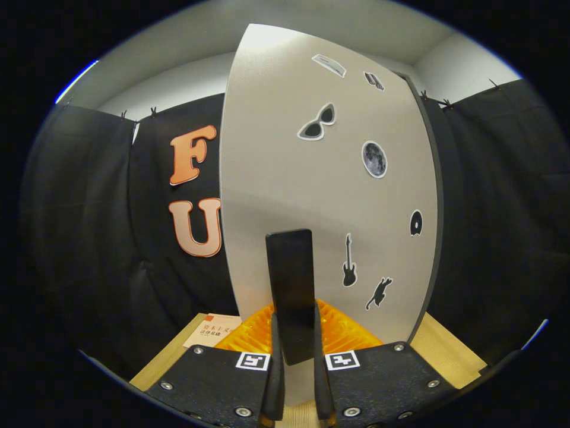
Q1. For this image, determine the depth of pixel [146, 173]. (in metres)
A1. 0.810

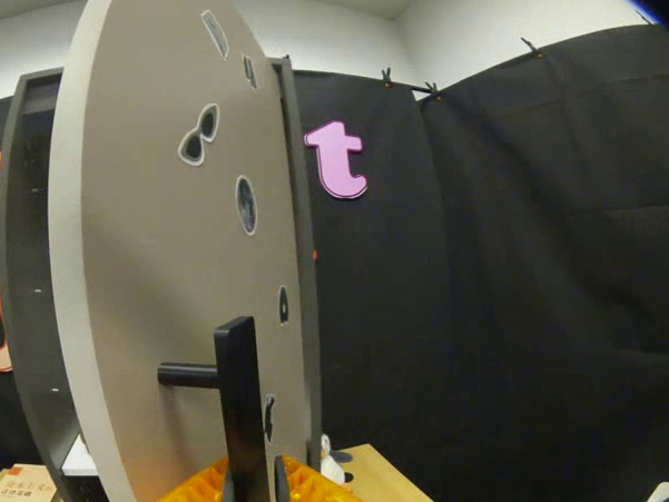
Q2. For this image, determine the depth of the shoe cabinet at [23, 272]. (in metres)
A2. 0.325

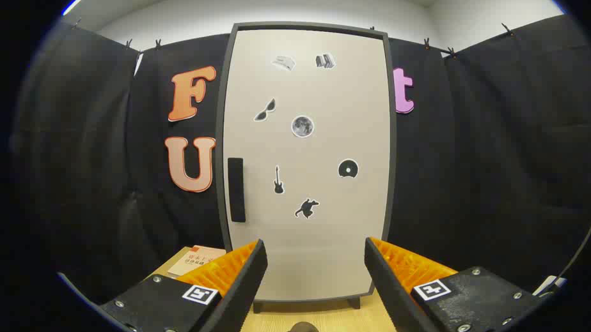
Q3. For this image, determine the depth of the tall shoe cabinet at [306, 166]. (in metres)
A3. 0.381

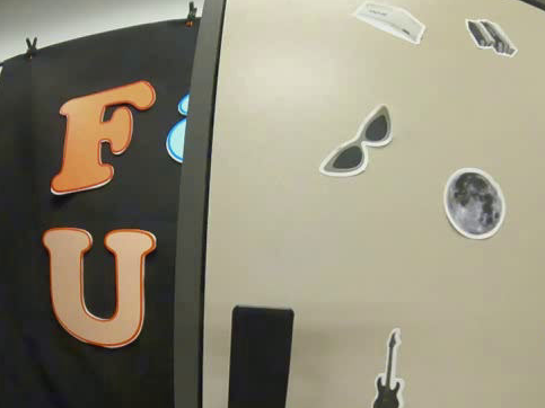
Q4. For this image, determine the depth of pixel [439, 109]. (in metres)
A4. 0.204

